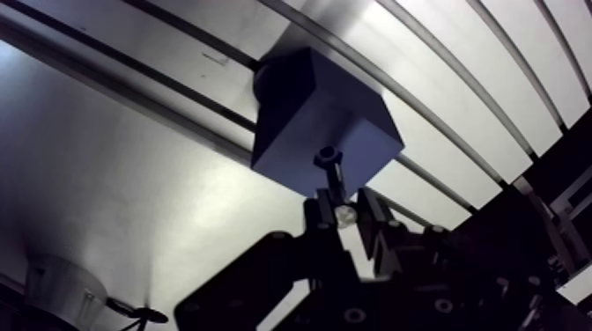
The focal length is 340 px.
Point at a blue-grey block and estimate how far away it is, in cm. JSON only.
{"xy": [323, 110], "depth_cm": 19.6}
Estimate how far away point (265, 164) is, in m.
0.22
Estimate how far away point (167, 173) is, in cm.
30.9
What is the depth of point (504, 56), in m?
0.23
